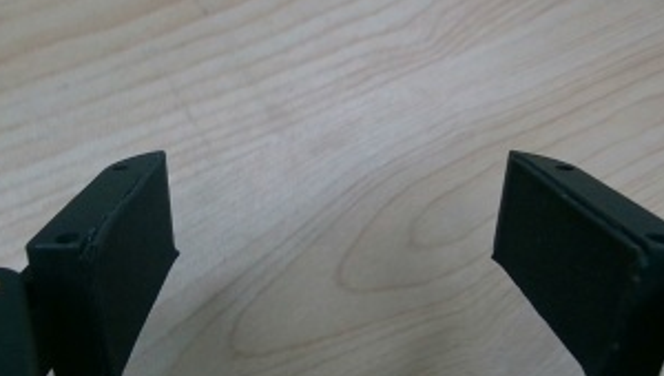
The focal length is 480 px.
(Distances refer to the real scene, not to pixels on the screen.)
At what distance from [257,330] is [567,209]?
2.75 inches

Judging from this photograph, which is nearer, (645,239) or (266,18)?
(645,239)

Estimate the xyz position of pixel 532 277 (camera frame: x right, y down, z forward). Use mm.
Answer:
(37, 17, 92)

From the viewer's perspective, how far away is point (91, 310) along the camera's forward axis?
6.7 centimetres

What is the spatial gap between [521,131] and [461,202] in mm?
31

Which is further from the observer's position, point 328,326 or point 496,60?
point 496,60

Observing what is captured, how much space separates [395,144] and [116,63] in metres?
0.090

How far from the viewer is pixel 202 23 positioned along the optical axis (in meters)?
0.155

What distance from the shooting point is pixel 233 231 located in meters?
0.122

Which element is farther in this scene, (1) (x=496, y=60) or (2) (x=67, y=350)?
(1) (x=496, y=60)

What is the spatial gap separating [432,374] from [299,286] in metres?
0.036

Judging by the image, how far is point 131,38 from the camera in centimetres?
15.0

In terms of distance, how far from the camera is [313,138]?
137 mm

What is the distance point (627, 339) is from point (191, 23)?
0.143 meters

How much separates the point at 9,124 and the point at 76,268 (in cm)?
9.3

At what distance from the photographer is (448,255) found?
124 millimetres

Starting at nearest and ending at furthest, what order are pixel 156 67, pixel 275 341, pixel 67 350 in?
pixel 67 350, pixel 275 341, pixel 156 67

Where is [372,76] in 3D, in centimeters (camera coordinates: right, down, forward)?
(1.2, -3.5, 15.0)

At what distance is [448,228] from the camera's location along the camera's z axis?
0.127m

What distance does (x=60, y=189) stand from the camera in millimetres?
124

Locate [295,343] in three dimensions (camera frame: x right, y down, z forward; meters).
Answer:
(-0.009, 0.036, 0.111)

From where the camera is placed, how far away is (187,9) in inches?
6.21

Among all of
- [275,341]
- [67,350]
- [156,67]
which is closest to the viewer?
[67,350]
